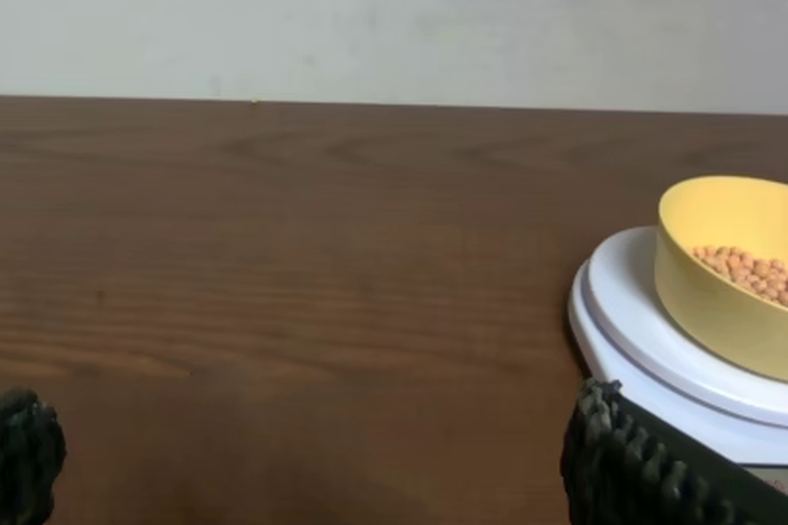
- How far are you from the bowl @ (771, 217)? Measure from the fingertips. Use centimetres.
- 35.0 cm
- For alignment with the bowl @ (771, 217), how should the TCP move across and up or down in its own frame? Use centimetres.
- 24.7 cm to the right, 8.4 cm down
